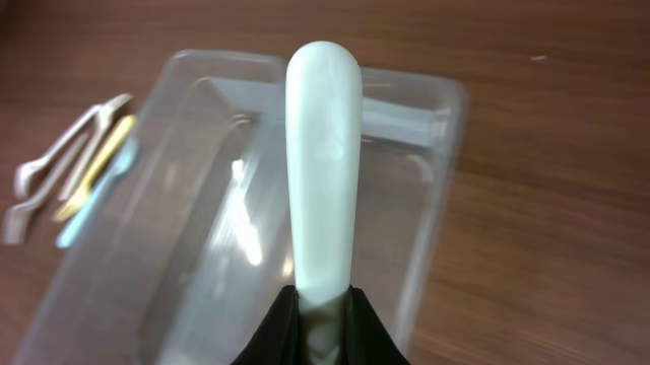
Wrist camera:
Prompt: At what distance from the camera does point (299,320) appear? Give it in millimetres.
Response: 83 mm

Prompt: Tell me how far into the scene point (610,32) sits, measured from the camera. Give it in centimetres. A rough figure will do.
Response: 30 cm

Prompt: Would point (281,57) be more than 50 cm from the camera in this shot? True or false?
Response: False

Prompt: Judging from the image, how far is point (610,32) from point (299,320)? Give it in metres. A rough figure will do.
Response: 0.38 m

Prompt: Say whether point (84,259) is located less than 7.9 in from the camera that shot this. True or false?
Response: False

